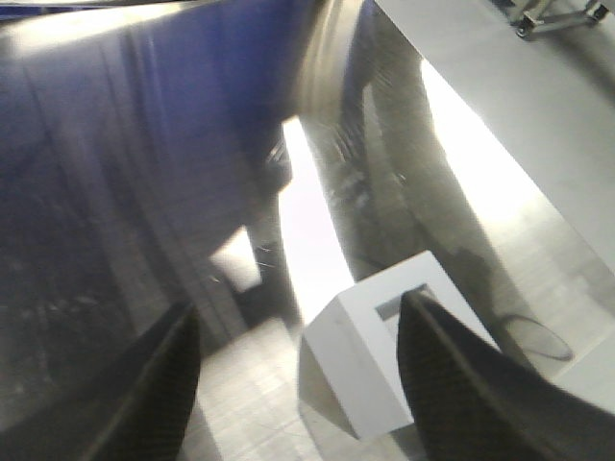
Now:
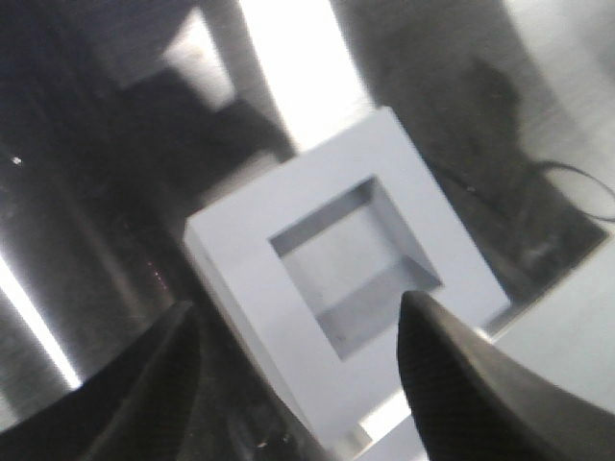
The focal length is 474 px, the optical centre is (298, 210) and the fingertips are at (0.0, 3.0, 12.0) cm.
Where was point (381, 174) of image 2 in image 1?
[428, 282]
